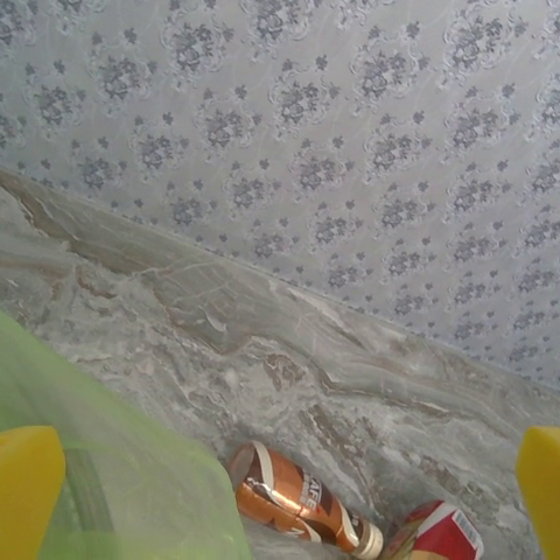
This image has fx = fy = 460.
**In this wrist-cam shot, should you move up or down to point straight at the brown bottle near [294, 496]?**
down

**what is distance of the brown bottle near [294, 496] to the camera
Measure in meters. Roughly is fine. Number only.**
0.39

